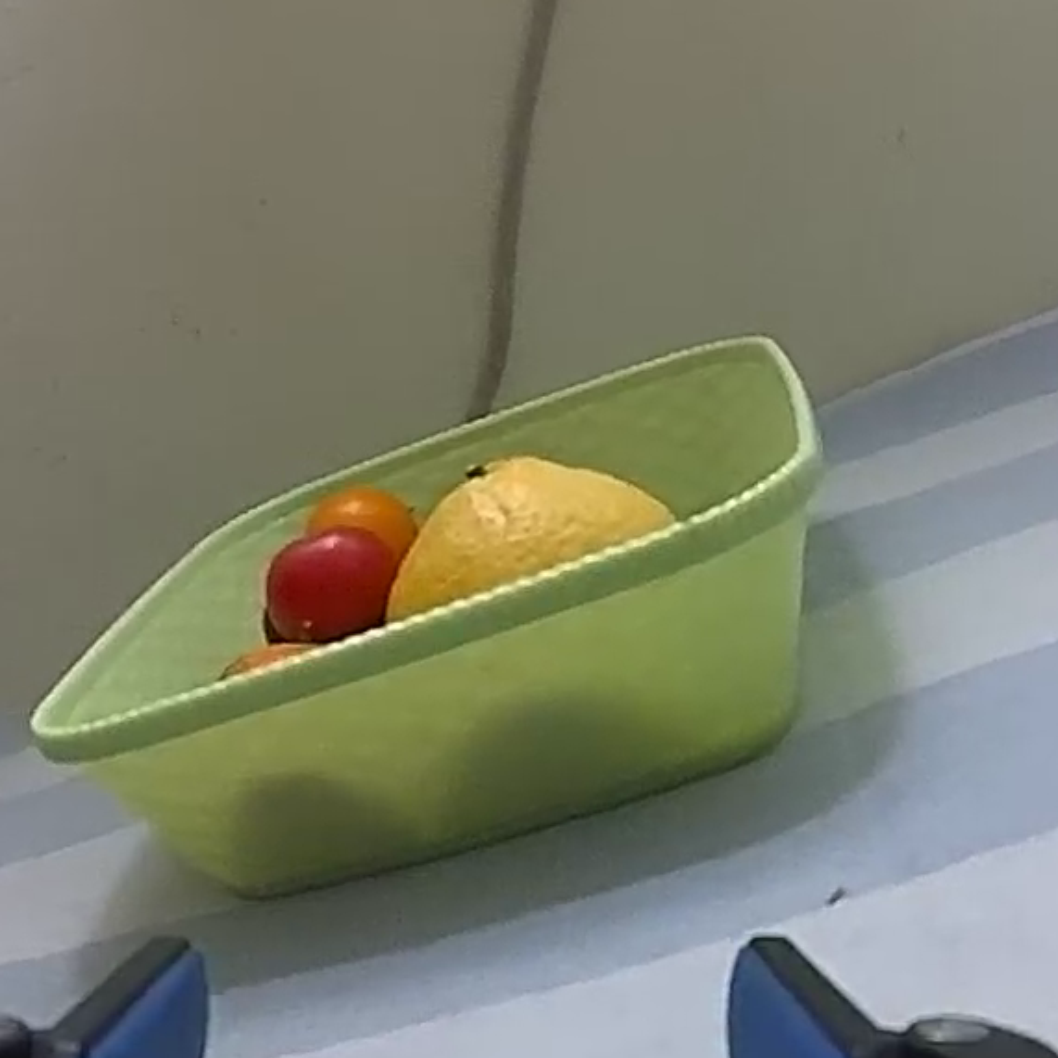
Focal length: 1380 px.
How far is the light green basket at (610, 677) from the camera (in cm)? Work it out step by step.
True size ≈ 14.7 cm
Opposite edges: (87, 768), (806, 523)
Size in the image = √((806 − 87)² + (768 − 523)²) = 760 px
Depth = focal length × true size ÷ size in the image = 1380 × 14.7 ÷ 760 = 26.7 cm
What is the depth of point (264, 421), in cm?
52.3
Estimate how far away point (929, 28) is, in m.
0.46
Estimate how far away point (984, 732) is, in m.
0.24
